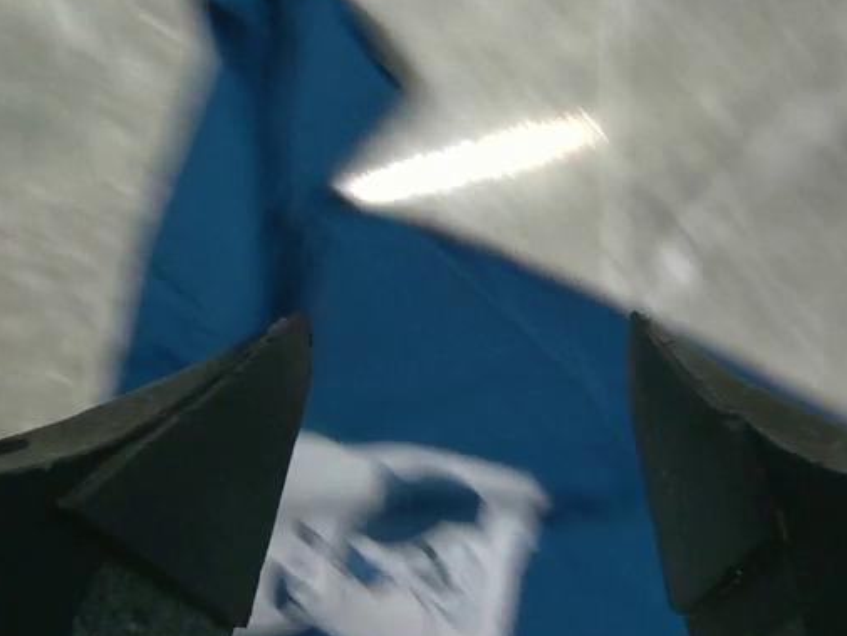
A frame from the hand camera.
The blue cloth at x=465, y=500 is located 23 centimeters from the end effector's fingertips.
